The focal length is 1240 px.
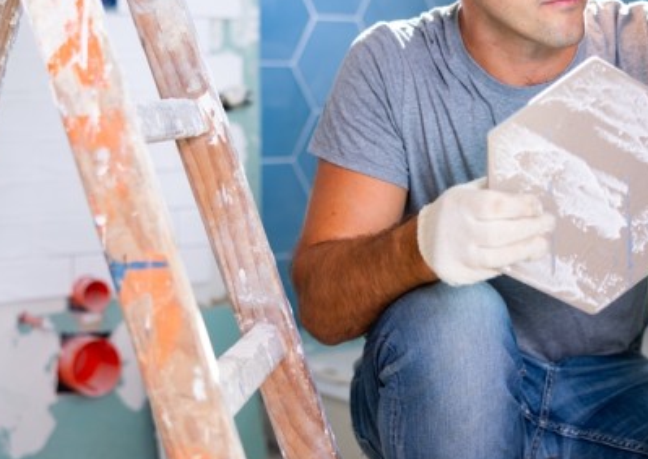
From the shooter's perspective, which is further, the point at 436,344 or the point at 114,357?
the point at 114,357

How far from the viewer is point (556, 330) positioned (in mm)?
1637

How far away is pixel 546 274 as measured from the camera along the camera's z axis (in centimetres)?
128

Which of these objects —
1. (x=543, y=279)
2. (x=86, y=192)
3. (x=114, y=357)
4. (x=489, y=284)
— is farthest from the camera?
(x=114, y=357)

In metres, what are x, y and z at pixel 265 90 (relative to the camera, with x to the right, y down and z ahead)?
(-0.14, -0.34, 3.07)

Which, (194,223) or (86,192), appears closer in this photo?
(86,192)

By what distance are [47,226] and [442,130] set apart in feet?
3.86

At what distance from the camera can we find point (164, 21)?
132 centimetres

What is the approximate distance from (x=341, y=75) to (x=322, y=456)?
538 mm

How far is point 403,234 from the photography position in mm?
1408

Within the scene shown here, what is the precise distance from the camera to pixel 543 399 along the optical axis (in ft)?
5.25

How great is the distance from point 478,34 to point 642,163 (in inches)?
18.2

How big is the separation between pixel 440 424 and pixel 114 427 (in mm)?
1436

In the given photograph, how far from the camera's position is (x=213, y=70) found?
8.73 feet

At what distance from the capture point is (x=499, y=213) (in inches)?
48.4

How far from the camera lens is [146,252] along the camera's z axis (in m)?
1.02

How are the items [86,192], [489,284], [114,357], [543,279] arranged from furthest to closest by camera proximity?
[114,357] > [489,284] > [543,279] > [86,192]

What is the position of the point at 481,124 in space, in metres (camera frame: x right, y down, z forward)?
(0.21, -0.14, 1.65)

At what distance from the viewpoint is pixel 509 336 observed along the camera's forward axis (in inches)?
57.3

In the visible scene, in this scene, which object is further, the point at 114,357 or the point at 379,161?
the point at 114,357

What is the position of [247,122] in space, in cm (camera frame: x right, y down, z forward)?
(-17, -24, 277)

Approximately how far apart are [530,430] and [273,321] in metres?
0.43

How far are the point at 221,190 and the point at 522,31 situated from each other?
19.6 inches
